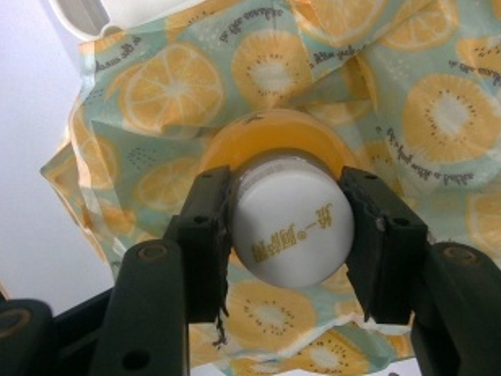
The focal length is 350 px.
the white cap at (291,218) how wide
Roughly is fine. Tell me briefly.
Just about 3 centimetres.
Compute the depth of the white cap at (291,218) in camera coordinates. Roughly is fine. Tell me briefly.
Estimated at 9 centimetres.
